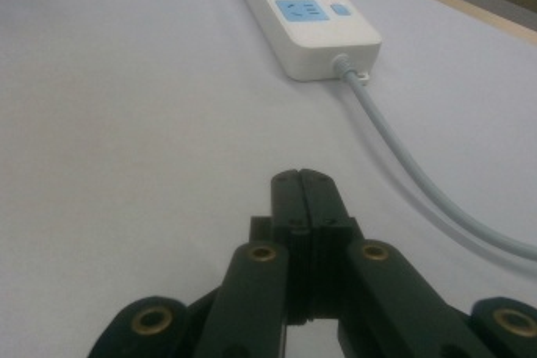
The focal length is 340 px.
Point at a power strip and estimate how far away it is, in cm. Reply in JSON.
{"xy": [317, 28], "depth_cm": 24.3}
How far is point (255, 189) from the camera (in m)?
0.186
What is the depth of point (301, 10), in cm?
25.8
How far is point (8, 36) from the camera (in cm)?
24.4
